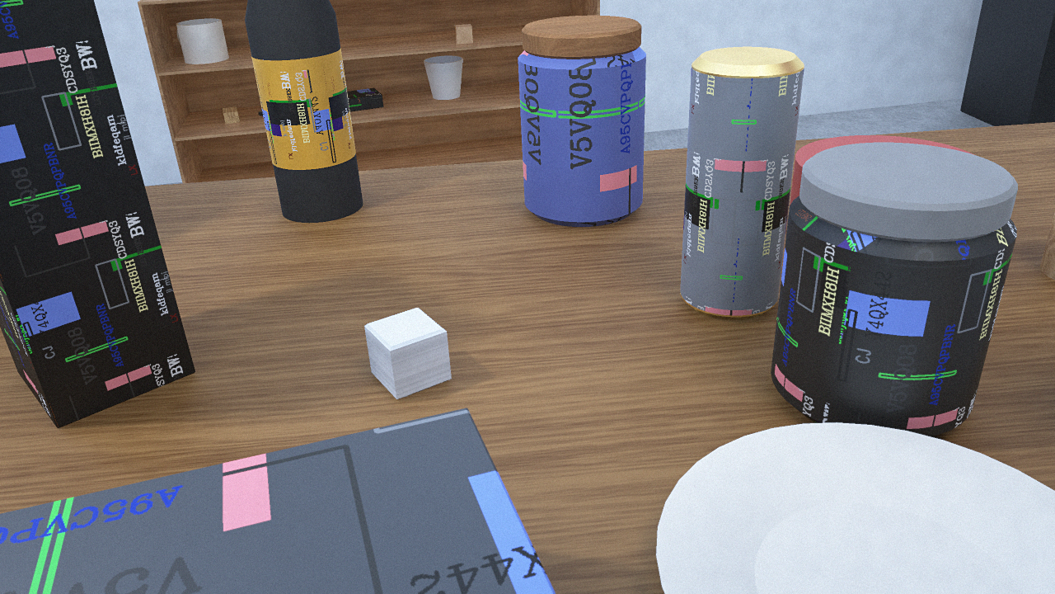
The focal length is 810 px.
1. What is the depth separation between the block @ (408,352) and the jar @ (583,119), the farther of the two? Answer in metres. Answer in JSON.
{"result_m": 0.144}
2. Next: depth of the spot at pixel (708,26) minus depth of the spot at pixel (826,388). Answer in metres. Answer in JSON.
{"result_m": 2.465}
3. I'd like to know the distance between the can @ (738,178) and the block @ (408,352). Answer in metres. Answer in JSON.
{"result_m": 0.180}
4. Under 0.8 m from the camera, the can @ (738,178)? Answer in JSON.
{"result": true}
